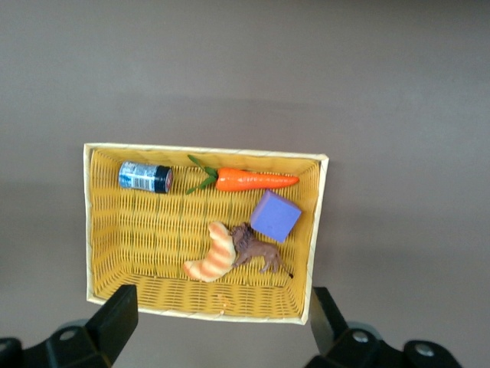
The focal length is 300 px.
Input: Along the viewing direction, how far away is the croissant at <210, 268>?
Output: 52.4 cm
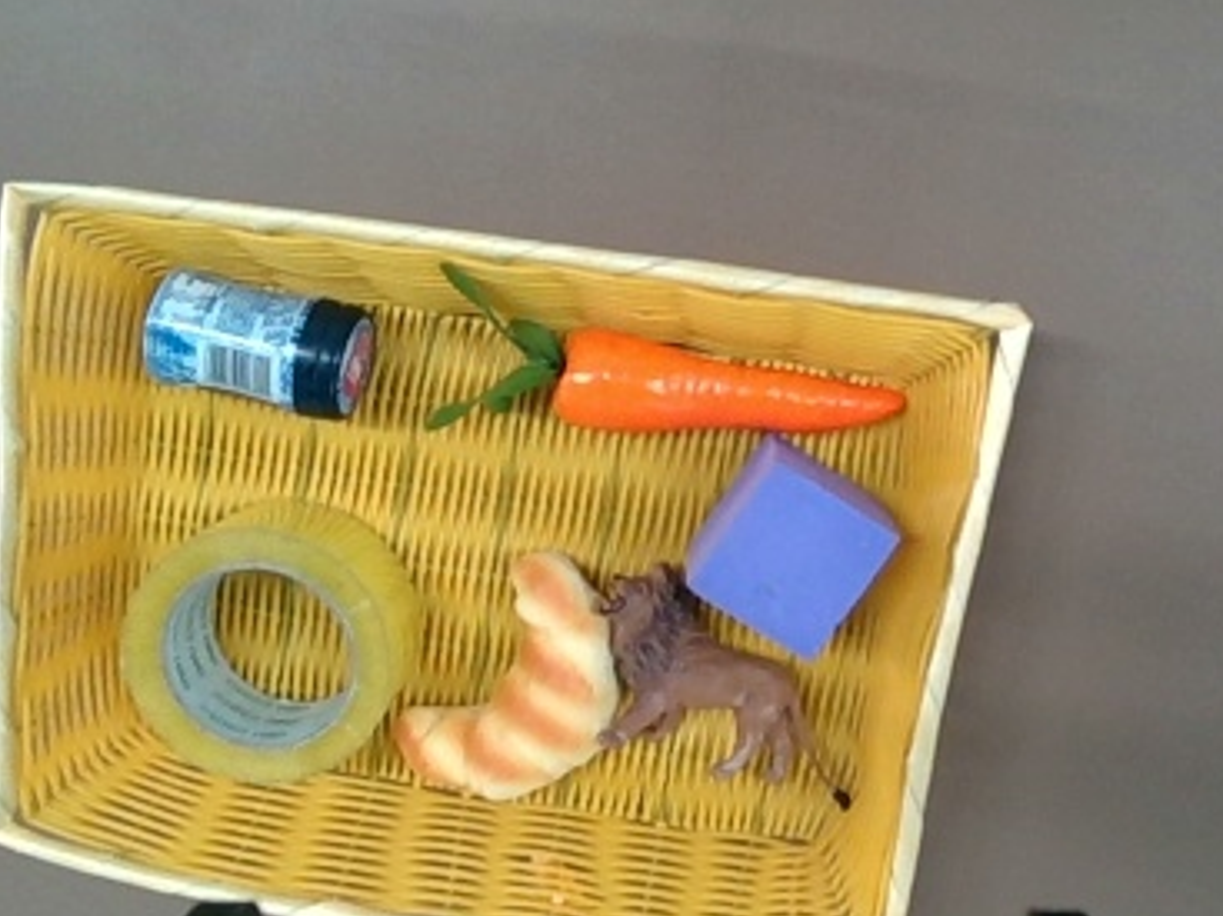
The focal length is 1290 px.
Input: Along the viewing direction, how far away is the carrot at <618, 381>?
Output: 51.5 cm
